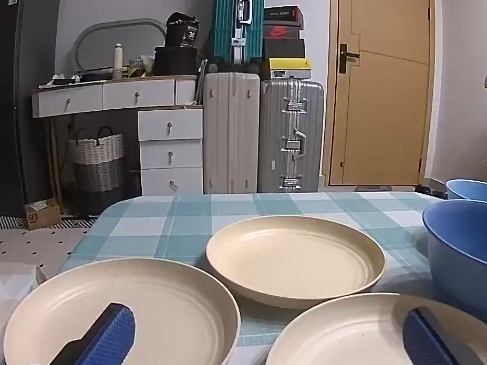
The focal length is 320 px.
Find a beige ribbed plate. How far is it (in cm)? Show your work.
Pixel: (282, 261)
Endpoints: (209, 262), (385, 262)
Size in the image = 385 - 209 = 176 px
Real size ≈ 23.1 cm
Distance from the camera = focal length * real size / size in the image = 320 * 23.1 / 176 = 42.0 cm
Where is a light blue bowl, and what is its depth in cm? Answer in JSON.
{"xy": [466, 259], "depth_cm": 27.0}
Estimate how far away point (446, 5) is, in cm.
237.4
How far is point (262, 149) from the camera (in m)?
2.09
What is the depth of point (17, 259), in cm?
136.1
